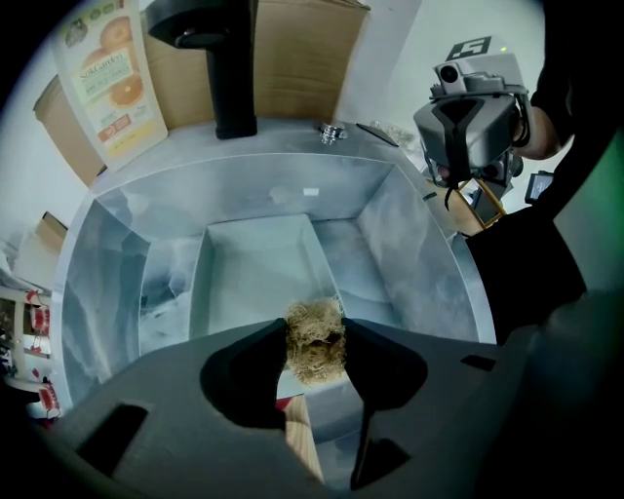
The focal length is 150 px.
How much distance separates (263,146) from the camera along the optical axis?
0.13 metres

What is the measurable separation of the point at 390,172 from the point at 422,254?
0.12 m

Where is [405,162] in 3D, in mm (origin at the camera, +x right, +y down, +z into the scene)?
(137, -123, 178)

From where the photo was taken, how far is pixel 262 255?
21.5 centimetres

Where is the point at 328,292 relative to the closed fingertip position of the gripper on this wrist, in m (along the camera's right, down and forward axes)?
(0.013, 0.005, 0.067)

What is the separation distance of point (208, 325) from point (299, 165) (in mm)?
214

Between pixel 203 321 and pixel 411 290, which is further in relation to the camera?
pixel 411 290

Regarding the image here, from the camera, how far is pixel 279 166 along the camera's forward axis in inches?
5.67

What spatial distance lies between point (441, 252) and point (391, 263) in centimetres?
8.2

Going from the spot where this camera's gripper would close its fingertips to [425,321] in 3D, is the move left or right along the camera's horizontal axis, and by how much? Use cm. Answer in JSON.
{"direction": "right", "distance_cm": 13.6}

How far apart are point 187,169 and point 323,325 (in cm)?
18.5

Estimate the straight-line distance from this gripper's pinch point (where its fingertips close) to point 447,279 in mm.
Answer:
136

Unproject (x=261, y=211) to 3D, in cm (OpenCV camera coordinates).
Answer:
(-7.2, -4.9, 20.3)

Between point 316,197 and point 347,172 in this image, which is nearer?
point 347,172

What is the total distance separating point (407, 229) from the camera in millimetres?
169

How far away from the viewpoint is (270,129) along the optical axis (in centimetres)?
15.4

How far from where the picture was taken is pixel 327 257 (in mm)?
232

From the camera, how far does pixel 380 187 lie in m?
0.20

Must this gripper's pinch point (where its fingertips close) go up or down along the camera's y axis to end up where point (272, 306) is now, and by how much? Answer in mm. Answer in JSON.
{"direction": "down", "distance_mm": 26}

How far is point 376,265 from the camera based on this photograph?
0.24 m

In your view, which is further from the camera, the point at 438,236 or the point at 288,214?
the point at 288,214

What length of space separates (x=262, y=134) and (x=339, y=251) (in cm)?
19.9

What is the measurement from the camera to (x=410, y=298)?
0.563 ft

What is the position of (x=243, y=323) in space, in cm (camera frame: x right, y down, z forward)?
(-8.4, 9.5, 16.0)

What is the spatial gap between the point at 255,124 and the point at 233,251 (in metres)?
0.18
